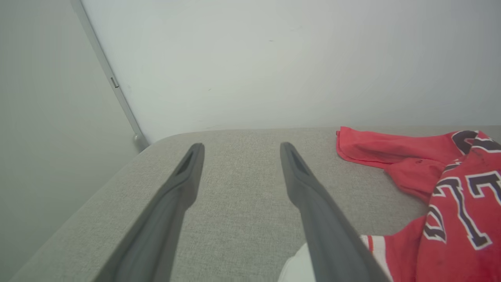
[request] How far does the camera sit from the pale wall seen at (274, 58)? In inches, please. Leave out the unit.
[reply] 20.7
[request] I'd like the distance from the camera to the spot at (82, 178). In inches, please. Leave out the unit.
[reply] 21.0
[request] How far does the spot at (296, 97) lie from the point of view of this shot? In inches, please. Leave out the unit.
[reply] 22.2
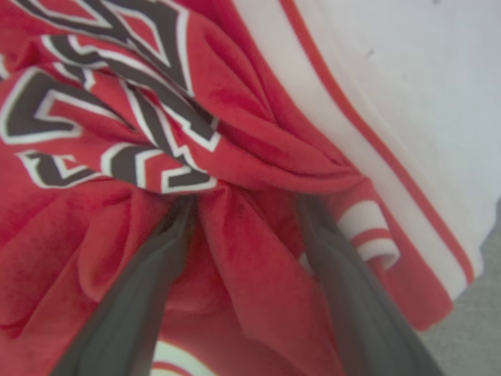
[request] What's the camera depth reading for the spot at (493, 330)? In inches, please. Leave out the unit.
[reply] 4.0
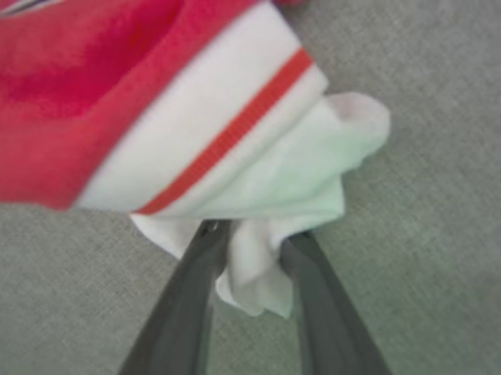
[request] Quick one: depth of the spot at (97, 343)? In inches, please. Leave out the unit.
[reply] 4.1
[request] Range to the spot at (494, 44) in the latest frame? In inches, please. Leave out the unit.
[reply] 3.4
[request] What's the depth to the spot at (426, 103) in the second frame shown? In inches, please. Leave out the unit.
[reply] 3.2
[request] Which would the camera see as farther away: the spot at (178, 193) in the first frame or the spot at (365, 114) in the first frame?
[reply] spot at (365, 114) in the first frame
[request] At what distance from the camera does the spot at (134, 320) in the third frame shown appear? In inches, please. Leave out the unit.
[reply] 4.0
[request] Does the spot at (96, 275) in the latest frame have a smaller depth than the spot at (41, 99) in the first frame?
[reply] Yes
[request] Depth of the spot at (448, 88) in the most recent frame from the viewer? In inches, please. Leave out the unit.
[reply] 3.5
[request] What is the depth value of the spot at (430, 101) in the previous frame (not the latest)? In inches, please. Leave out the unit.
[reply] 3.1
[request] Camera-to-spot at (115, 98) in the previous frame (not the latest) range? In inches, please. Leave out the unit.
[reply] 3.4
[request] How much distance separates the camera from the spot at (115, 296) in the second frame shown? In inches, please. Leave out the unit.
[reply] 2.5
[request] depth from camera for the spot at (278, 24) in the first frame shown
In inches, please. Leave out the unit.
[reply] 18.9
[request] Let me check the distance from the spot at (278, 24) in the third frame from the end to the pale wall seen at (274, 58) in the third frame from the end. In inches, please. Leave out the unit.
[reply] 3.4
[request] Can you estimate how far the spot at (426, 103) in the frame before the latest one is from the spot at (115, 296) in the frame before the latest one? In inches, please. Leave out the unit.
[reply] 4.2
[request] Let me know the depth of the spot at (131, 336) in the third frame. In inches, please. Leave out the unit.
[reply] 4.0
